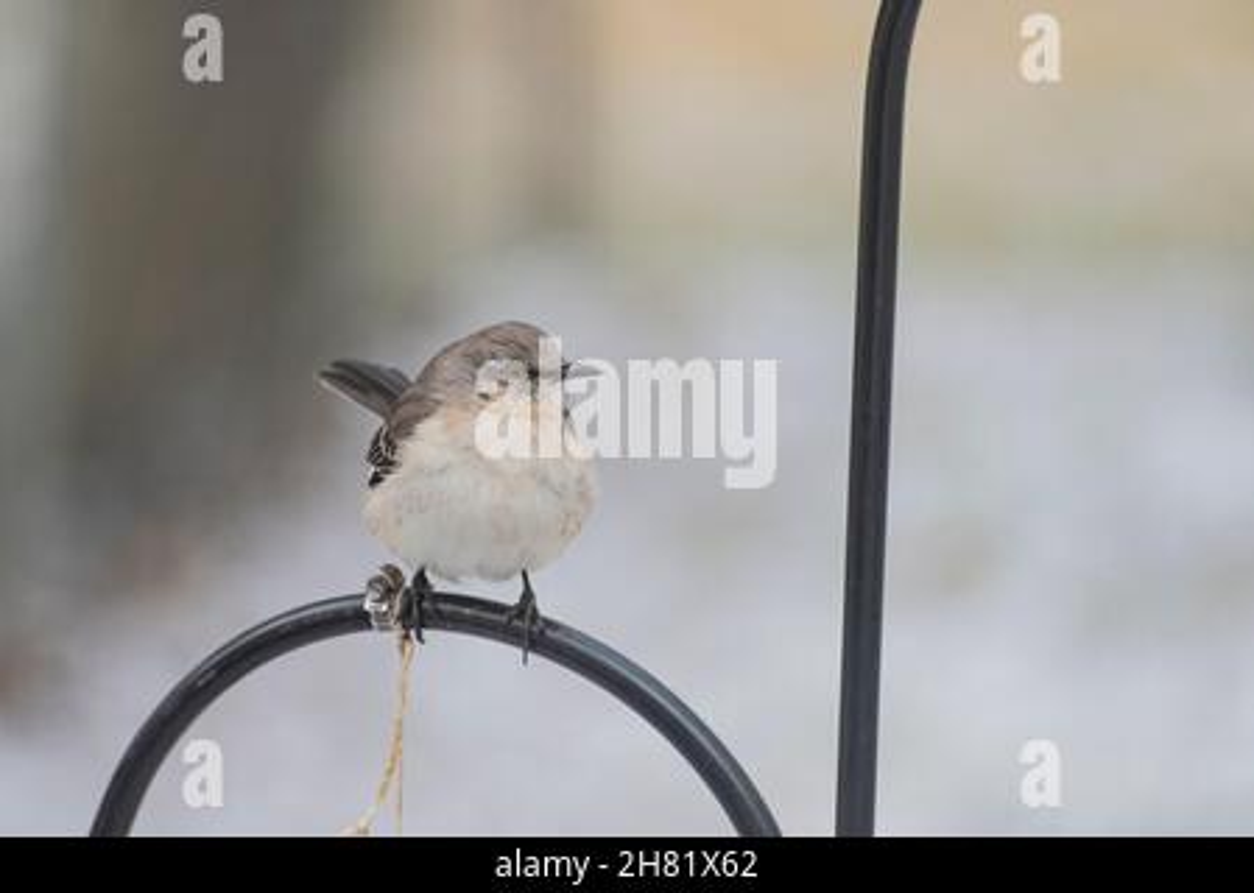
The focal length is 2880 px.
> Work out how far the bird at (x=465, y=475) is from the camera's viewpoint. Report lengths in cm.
101.1 centimetres.
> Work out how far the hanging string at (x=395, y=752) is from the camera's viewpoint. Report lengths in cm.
88.6 centimetres.
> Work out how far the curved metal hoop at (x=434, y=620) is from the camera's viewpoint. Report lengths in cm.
91.2 centimetres.
